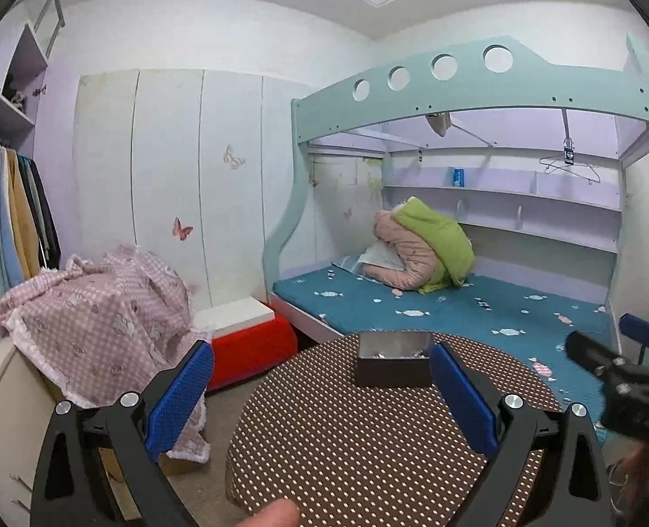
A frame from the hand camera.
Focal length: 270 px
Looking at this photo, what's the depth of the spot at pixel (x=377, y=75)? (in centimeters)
It's roughly 104.1 centimeters from the lens.

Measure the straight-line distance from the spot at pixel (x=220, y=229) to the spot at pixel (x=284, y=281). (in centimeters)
Best guess: 56.0 centimeters.

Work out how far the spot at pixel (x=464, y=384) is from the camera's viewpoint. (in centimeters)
The camera is 7.8 centimeters from the spot at pixel (x=464, y=384).

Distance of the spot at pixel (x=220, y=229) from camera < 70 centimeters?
no

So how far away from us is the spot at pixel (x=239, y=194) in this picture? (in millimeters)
About 1547 millimeters from the camera.

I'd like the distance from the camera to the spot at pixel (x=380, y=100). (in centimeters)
About 107.5 centimeters.

